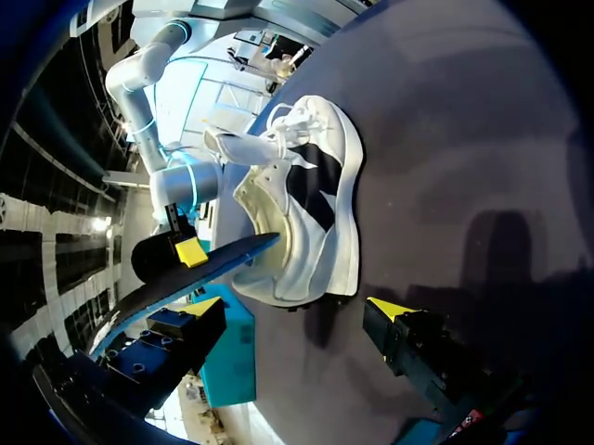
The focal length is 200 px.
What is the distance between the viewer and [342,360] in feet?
0.642

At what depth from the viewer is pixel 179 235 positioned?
230 mm

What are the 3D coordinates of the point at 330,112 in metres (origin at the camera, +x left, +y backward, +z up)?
(-0.044, -0.210, 0.141)

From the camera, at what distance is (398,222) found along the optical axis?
0.549 ft

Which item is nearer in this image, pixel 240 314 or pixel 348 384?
pixel 348 384

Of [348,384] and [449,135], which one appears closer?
[449,135]

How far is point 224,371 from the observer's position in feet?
1.213

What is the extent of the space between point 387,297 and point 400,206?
8.8cm

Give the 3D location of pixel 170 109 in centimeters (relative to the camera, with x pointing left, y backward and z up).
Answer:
(136.3, -153.4, 128.1)

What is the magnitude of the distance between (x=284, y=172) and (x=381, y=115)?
5.44 inches

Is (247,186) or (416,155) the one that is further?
(247,186)

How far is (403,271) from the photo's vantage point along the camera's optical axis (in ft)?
0.514

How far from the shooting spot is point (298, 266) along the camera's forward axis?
172 millimetres

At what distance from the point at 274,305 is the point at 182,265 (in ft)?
0.340

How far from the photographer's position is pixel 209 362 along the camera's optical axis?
0.353 m

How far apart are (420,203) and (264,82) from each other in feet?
12.872

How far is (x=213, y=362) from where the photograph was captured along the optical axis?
1.174 feet

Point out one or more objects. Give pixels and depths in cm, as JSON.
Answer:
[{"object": "shoe", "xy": [311, 213], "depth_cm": 18.2}]
